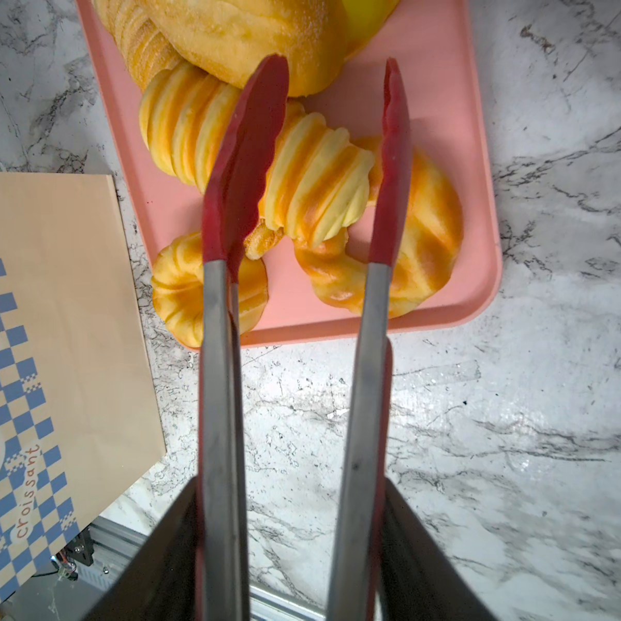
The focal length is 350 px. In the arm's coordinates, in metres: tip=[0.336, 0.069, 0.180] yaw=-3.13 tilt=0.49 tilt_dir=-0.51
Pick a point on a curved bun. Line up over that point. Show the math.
Curved bun: pixel (224, 33)
Where the gripper would land: (288, 497)
Offset right in the image ~ -0.075 m
Offset up in the image ~ 0.151 m
Image right, in the arm's axes = (cos(yaw), sin(yaw)) = (cos(-3.13), sin(-3.13)) = (-1.000, -0.012)
Image up, in the arm's axes = (-sin(yaw), cos(yaw)) = (0.012, -1.000)
Move = offset right * image right + offset up * image up = -0.075 * (-1.000, -0.012) + 0.151 * (0.012, -1.000) = (0.077, -0.150) m
Target = tip + move = (0.336, 0.069) + (0.077, -0.150) = (0.413, -0.081) m
Length of the move = sqrt(0.077**2 + (-0.150)**2) = 0.169 m
Lined up already (within 0.02 m)? 0.169 >= 0.02, so no
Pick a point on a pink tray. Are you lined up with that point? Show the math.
Pink tray: pixel (425, 35)
Where the gripper would land: (288, 497)
Offset right in the image ~ 0.012 m
Offset up in the image ~ 0.162 m
Image right, in the arm's axes = (cos(yaw), sin(yaw)) = (cos(-3.13), sin(-3.13)) = (-1.000, -0.012)
Image up, in the arm's axes = (-sin(yaw), cos(yaw)) = (0.012, -1.000)
Move = offset right * image right + offset up * image up = 0.012 * (-1.000, -0.012) + 0.162 * (0.012, -1.000) = (-0.010, -0.162) m
Target = tip + move = (0.336, 0.069) + (-0.010, -0.162) = (0.326, -0.093) m
Length of the move = sqrt((-0.010)**2 + (-0.162)**2) = 0.162 m
Lined up (within 0.02 m)? 0.162 >= 0.02, so no
